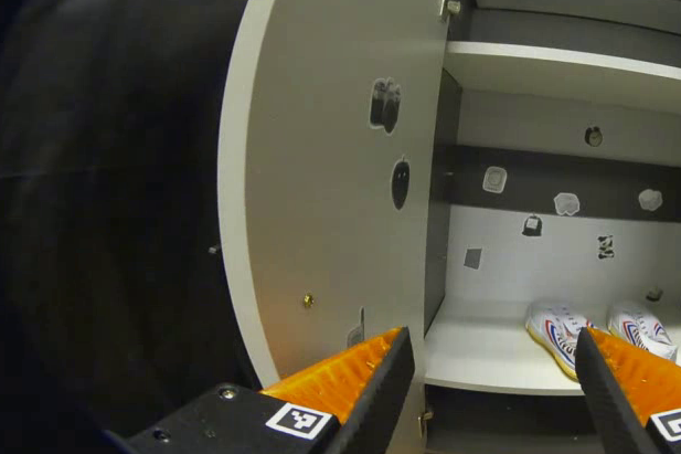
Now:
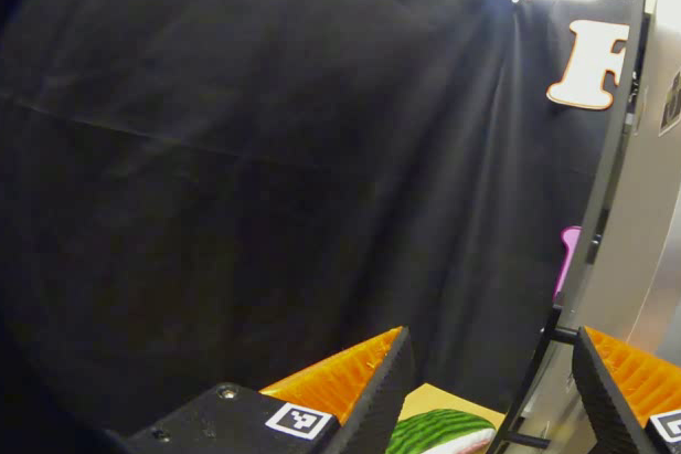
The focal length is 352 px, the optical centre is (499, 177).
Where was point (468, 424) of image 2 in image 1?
hidden
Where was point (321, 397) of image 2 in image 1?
on the gripper
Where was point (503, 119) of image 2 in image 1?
hidden
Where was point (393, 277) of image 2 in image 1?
hidden
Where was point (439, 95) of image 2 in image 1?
hidden
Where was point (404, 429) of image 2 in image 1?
hidden
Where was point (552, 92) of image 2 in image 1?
hidden
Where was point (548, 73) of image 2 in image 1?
hidden
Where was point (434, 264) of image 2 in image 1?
hidden
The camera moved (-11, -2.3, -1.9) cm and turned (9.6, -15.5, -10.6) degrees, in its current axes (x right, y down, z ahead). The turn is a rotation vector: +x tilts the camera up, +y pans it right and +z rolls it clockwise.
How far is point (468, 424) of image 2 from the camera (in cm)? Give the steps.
Same point in image 1: hidden, so can't triangulate
Depth by eye ≈ 58.6 cm
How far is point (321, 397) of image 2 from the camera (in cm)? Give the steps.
Same point in image 1: it moves with the camera, so can't triangulate
Depth by eye ≈ 7.6 cm
